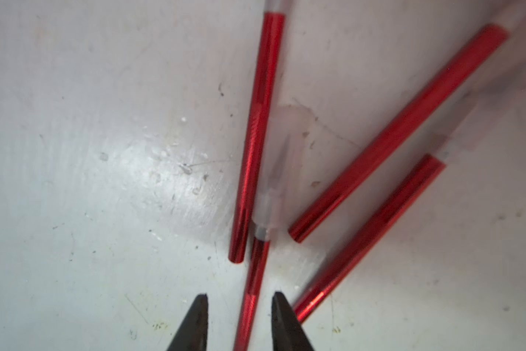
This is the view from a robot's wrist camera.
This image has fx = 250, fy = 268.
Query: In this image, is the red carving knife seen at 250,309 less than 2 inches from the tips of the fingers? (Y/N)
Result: Y
